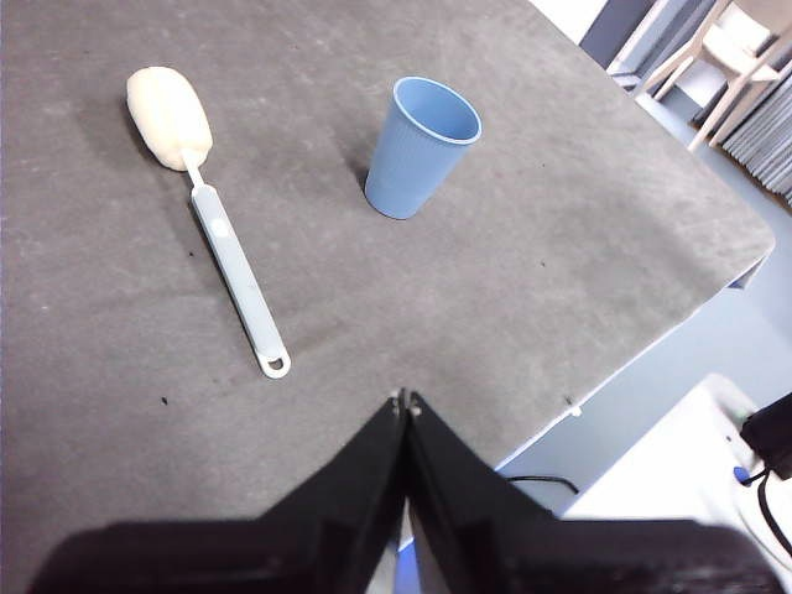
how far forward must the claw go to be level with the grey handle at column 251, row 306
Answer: 25.2 centimeters
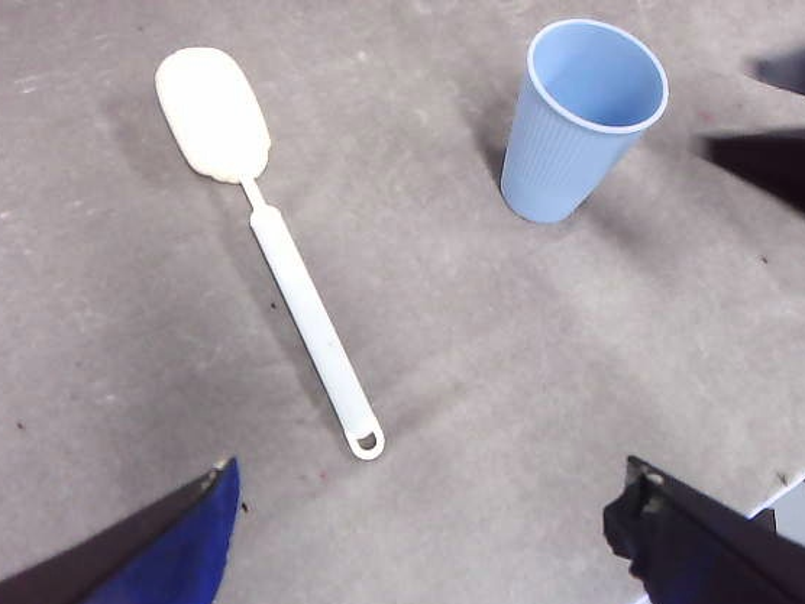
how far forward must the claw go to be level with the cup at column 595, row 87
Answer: 32.8 centimeters
